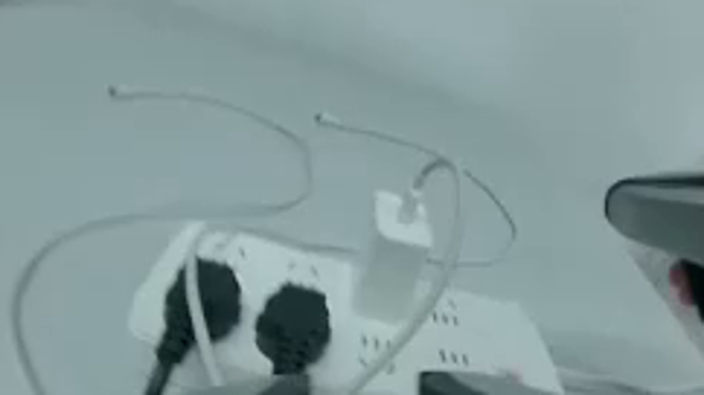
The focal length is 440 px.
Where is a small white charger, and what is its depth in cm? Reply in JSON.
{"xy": [397, 257], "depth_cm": 21.5}
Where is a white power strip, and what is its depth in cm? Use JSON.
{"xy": [472, 335], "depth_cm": 24.3}
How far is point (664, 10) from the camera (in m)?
0.989
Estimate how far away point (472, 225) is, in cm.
45.4
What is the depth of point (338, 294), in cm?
24.1
